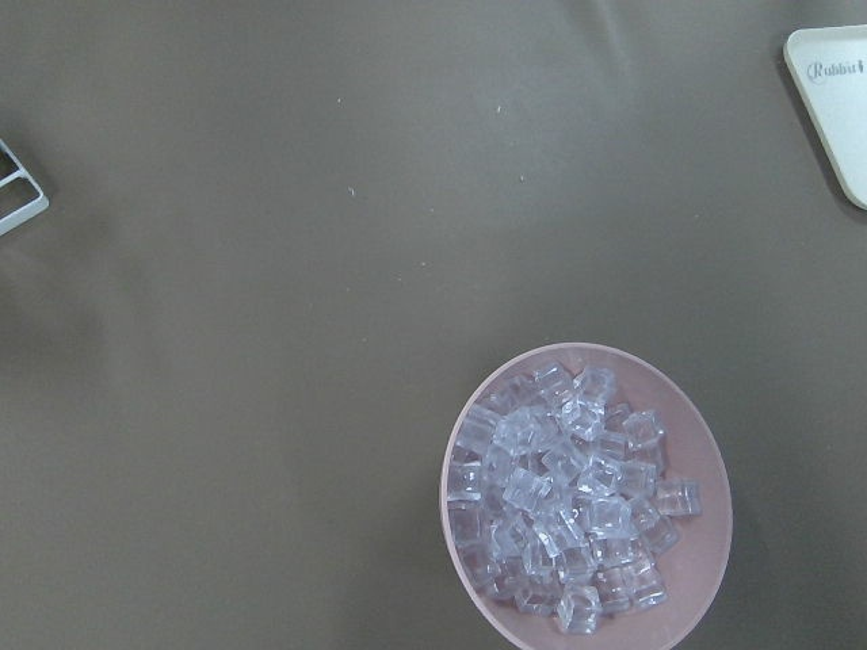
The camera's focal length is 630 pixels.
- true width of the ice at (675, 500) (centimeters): 3.2
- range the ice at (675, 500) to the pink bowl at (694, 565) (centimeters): 4.4
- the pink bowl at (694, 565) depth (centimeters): 43.2
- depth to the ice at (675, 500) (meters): 0.445
